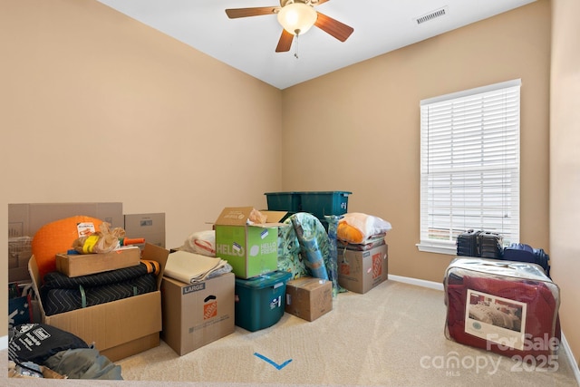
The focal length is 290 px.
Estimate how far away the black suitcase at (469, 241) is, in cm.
247.9
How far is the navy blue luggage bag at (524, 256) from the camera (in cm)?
226.0
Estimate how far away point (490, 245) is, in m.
2.38
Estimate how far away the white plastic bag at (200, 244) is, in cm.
259.2
